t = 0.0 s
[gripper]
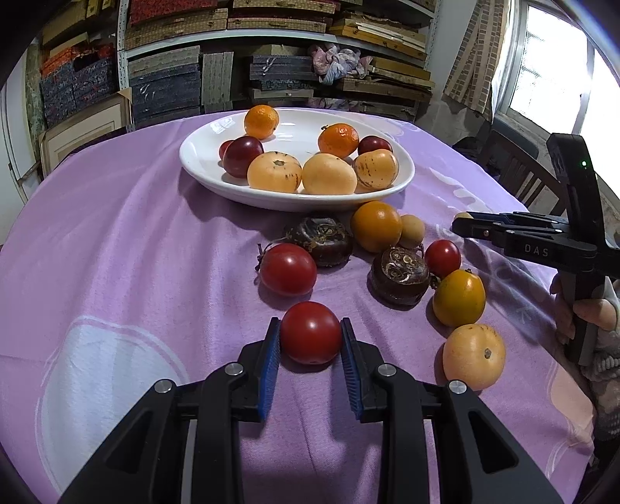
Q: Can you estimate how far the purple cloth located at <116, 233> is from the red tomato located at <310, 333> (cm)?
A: approximately 17.5 centimeters
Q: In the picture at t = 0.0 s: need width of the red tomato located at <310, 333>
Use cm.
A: approximately 2.9 centimeters
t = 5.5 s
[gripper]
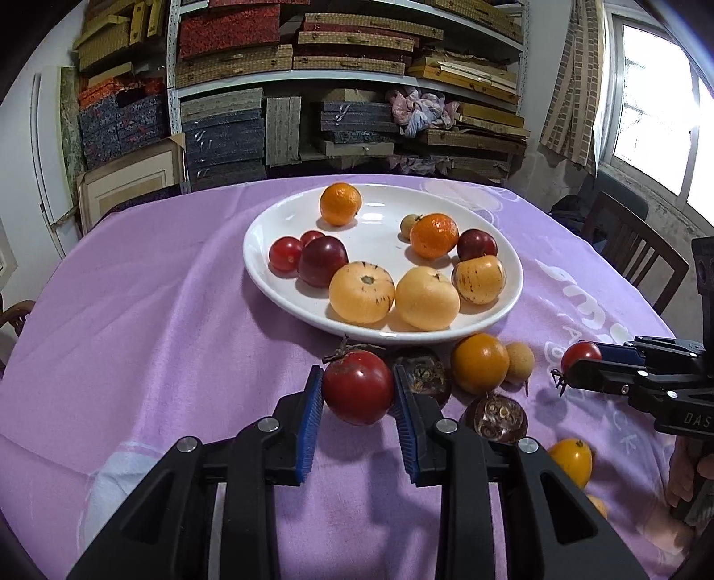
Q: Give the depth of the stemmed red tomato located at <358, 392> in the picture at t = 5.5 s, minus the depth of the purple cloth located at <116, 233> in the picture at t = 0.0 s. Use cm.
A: -4.4 centimeters
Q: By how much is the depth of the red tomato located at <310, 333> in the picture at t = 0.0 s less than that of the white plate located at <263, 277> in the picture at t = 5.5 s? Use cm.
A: 8.8 centimeters
